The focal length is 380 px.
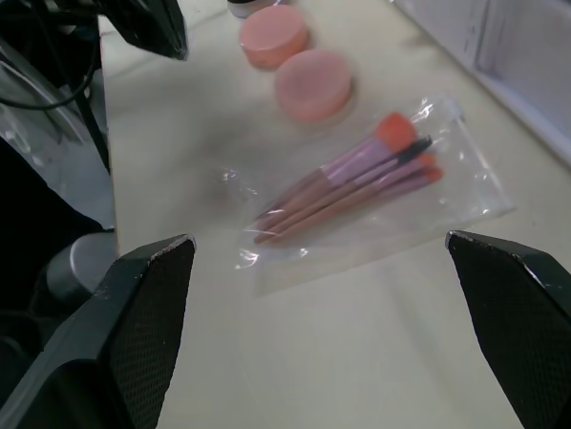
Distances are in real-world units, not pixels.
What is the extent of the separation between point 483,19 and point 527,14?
0.023 m

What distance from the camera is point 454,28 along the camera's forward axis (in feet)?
0.718

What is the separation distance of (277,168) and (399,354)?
129 mm

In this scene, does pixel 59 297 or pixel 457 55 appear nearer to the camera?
pixel 457 55

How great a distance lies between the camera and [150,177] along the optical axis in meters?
0.268

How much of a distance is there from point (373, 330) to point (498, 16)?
0.551 ft

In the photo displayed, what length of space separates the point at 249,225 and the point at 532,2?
0.178 metres

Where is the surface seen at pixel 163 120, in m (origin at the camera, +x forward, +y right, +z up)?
(0.292, -0.094, 0.073)

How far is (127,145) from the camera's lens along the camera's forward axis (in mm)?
291

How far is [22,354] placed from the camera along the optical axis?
0.942 feet

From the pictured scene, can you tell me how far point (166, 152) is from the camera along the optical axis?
27.5 centimetres

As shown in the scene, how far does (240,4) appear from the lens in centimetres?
31.7

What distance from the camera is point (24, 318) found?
0.320m

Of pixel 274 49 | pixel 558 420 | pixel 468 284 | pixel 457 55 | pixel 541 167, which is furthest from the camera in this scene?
pixel 274 49

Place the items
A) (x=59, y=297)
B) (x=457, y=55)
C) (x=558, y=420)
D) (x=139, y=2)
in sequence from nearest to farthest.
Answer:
(x=558, y=420), (x=139, y=2), (x=457, y=55), (x=59, y=297)

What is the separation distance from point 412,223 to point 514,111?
0.087 metres

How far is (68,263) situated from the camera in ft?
1.206

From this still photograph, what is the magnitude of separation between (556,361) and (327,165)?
6.81 inches

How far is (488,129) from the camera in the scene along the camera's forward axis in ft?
0.697

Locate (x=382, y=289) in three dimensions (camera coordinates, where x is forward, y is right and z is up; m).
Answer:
(0.188, 0.049, -0.038)

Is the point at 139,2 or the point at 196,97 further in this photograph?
the point at 196,97

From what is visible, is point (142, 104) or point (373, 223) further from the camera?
point (142, 104)

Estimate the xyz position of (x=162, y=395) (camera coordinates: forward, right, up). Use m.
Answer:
(0.076, -0.025, -0.036)
